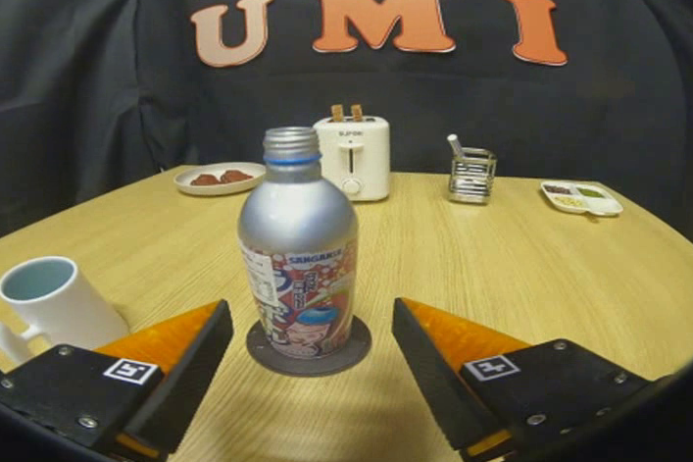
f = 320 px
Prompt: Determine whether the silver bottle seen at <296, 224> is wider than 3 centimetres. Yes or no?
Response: Yes

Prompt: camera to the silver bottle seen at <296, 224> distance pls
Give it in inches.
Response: 6.2 inches

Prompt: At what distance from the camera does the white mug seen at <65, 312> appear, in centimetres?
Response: 15.5 centimetres

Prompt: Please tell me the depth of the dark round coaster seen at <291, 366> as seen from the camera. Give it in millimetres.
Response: 202 millimetres

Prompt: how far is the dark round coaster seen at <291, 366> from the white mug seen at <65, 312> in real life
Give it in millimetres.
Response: 173 millimetres

